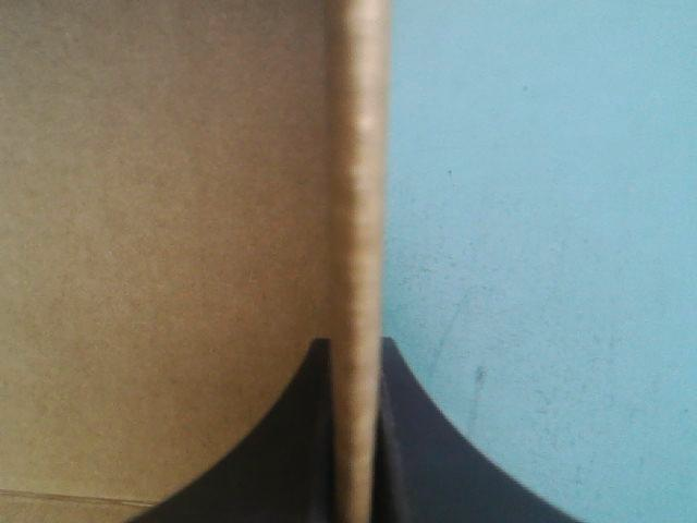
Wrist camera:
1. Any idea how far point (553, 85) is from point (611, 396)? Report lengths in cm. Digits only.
22.9
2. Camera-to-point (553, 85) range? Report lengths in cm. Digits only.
41.6
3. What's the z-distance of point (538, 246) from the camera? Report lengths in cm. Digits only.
38.6
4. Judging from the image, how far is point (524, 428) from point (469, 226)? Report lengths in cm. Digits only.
14.1
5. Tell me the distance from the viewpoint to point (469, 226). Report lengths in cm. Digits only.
39.2
